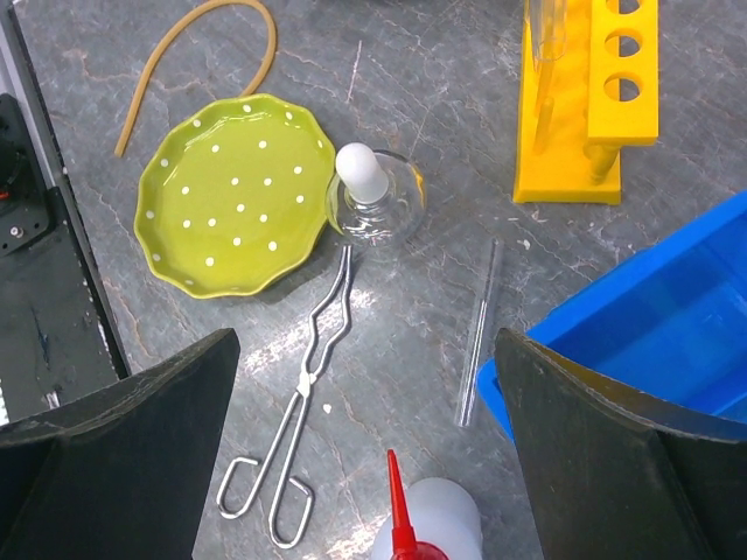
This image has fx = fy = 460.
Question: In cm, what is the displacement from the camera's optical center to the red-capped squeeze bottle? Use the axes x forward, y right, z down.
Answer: (23.1, 3.4, 12.5)

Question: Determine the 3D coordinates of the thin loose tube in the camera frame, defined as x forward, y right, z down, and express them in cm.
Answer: (35.0, 8.2, 4.0)

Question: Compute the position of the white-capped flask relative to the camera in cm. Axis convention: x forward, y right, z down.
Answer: (31.4, 0.2, -6.0)

